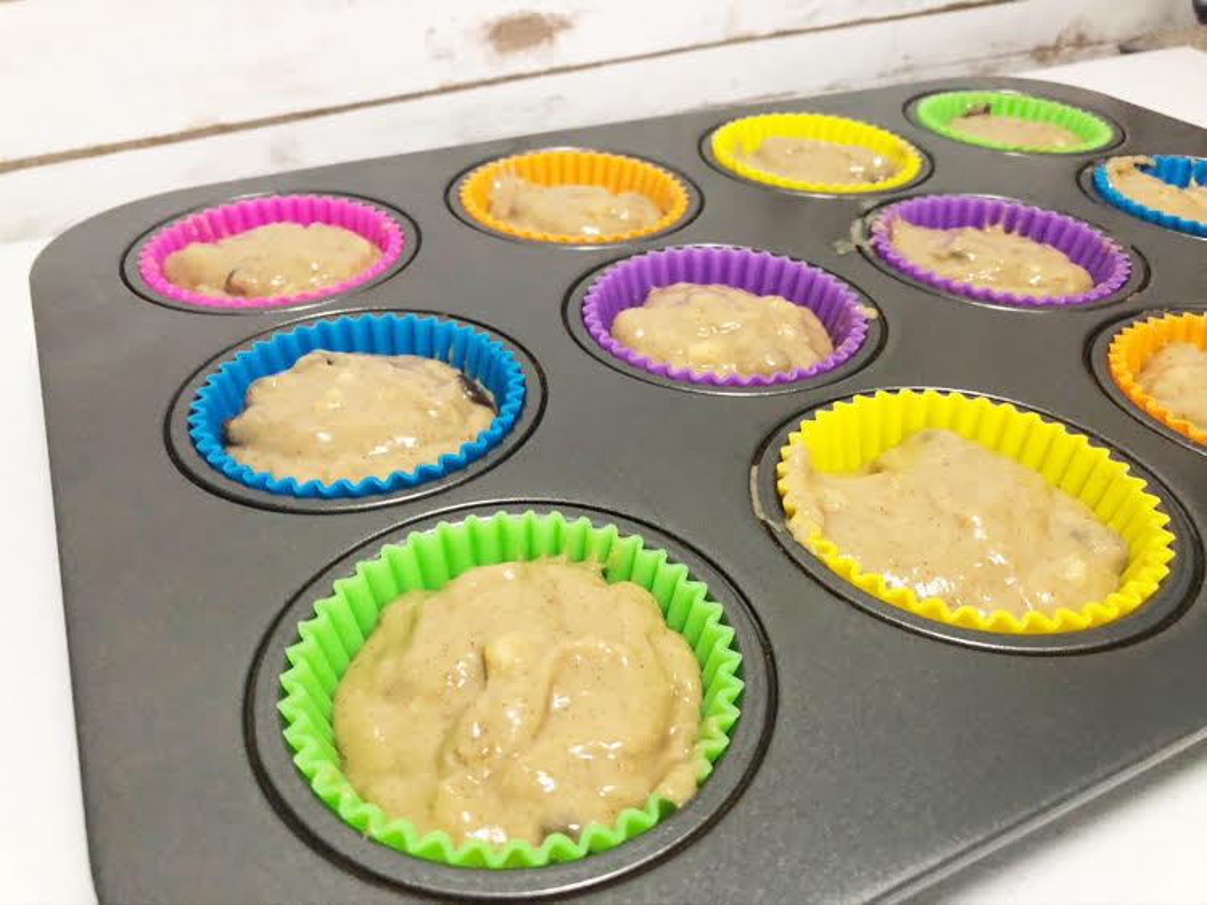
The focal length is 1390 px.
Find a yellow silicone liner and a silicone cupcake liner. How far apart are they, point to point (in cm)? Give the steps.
Yellow silicone liner: at (1006, 438), depth ≈ 27.2 cm
Silicone cupcake liner: at (433, 574), depth ≈ 24.0 cm
Offset in the image plane ≈ 11.1 cm
Depth offset = 27.2 − 24.0 = 3.2 cm
Straight-line distance = √(offset in the image plane² + depth offset²) = √(11.1² + 3.2²) = 11.6 cm
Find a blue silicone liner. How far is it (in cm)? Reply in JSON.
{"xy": [359, 340], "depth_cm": 29.3}
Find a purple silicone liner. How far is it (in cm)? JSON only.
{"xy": [737, 276], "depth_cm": 32.0}
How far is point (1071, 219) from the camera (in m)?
0.33
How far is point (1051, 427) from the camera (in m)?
0.26
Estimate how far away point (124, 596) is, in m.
0.23
